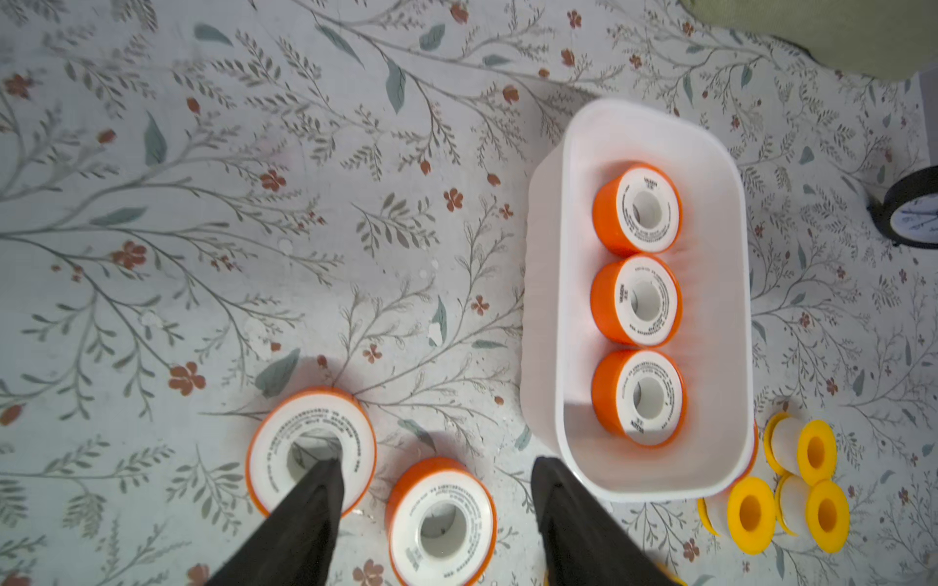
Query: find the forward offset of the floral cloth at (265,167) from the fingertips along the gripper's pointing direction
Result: 163 millimeters.
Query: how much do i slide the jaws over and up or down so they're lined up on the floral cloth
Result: Left 118 millimeters, then up 58 millimeters.
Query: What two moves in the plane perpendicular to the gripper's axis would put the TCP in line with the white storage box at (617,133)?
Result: Right 129 millimeters, then up 76 millimeters.
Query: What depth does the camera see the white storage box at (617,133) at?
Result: 247 millimeters.
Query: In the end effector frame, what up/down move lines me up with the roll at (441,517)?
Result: Down 142 millimeters.
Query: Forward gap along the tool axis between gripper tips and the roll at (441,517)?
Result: 72 millimeters.
